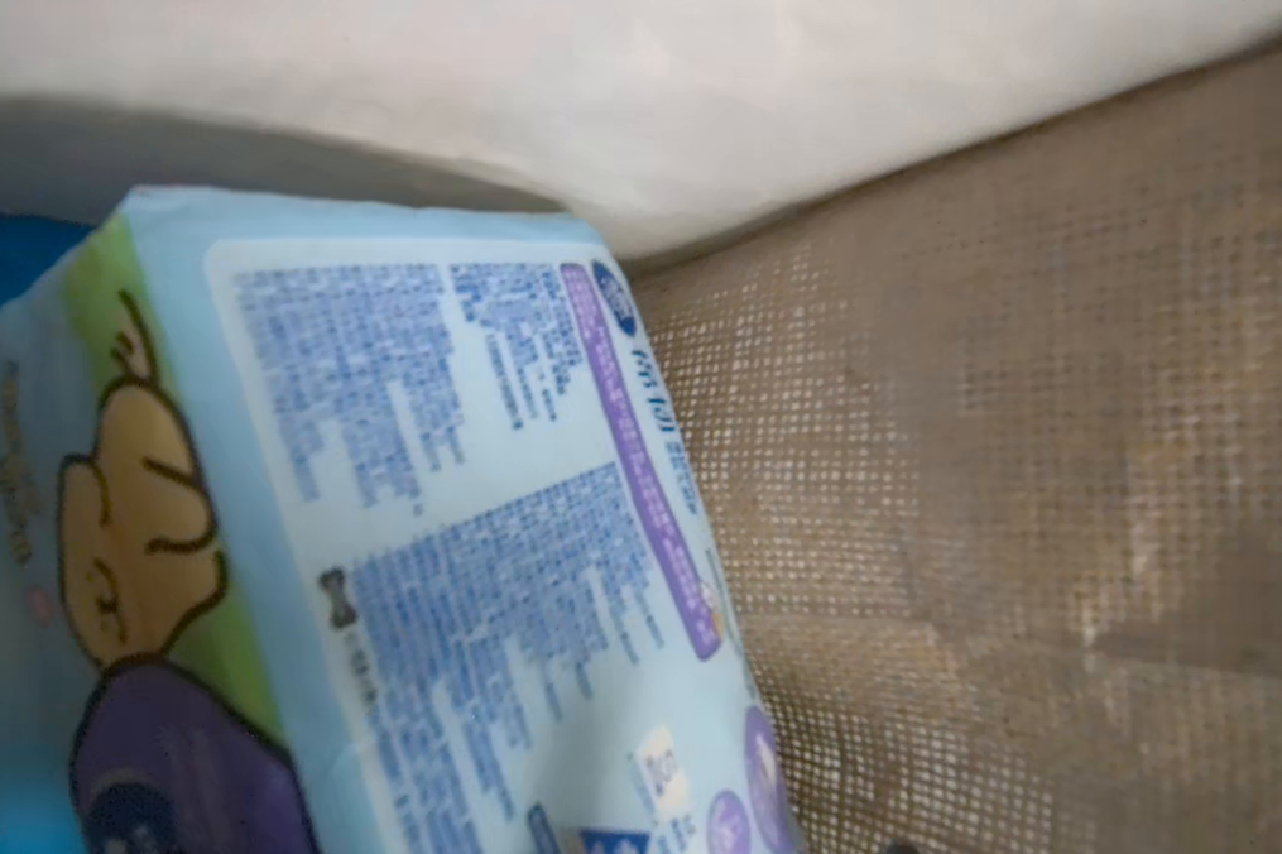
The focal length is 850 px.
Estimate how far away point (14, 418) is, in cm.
10.1
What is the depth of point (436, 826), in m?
0.088
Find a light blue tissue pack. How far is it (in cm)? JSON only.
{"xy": [385, 671], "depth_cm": 8.9}
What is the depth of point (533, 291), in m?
0.118
